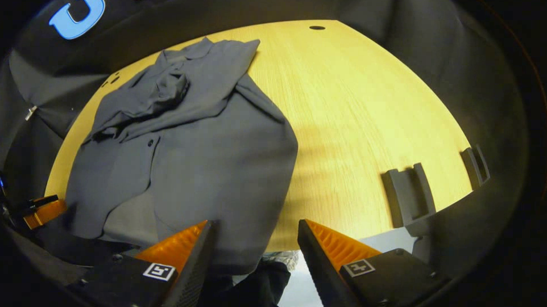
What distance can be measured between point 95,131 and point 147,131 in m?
0.17

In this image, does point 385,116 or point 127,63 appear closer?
point 385,116

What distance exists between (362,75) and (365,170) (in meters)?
0.23

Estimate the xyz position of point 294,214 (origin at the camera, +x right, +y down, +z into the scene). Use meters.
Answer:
(0.023, 0.072, 0.179)

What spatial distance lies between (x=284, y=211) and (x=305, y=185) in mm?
40

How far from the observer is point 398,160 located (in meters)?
0.20

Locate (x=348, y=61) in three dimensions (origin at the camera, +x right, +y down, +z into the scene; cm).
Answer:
(17.2, -22.4, 33.1)

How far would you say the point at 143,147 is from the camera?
0.835 ft

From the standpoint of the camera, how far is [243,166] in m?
0.21

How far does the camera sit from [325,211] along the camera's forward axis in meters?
0.18

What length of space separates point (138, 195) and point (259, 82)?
30.1cm

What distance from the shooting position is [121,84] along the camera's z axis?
47.8cm

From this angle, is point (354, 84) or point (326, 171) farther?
point (354, 84)

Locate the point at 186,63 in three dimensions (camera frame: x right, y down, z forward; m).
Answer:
(-0.247, -0.301, 0.429)

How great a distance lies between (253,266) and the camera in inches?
5.76

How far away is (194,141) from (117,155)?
0.18 meters

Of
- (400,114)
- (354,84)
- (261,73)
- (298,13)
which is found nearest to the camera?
(400,114)

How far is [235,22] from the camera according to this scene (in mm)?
533

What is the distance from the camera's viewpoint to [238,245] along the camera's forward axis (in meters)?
0.16

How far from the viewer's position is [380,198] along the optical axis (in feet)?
0.57

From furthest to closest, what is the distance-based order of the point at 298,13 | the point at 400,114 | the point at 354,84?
the point at 298,13, the point at 354,84, the point at 400,114

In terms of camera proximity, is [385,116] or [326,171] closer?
[326,171]

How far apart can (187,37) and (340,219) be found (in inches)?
33.15
